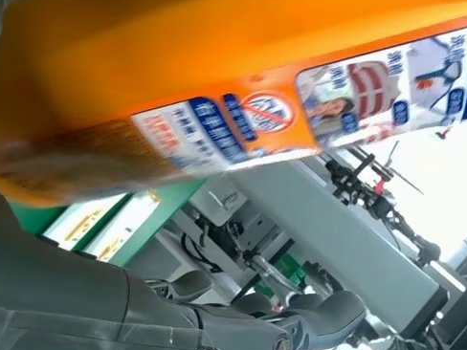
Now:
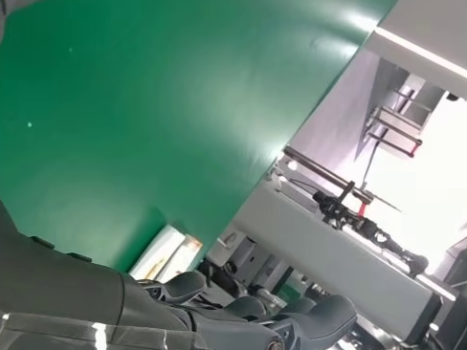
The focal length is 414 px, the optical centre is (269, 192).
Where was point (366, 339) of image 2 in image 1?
[360, 324]
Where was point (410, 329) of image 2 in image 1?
[408, 322]
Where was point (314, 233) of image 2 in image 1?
[321, 206]
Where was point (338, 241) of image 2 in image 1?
[346, 218]
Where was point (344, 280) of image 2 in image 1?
[344, 260]
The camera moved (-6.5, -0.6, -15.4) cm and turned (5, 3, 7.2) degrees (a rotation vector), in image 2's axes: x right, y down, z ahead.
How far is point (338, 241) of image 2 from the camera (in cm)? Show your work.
Same point in image 1: (346, 218)
Lens distortion: small
Without the rotation = (346, 218) rotated by (-5, -3, -7.2) degrees = (329, 246)
Shift in x = 329 - 338 = -9 px, too small to triangulate
Depth ≈ 169.4 cm
